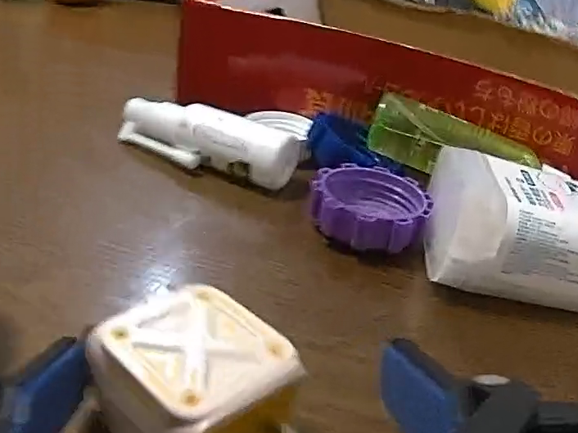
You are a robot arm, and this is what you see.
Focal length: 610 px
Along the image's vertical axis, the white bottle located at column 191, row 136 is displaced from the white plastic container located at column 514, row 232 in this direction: up.
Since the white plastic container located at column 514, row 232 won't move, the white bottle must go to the right in the image to meet it.
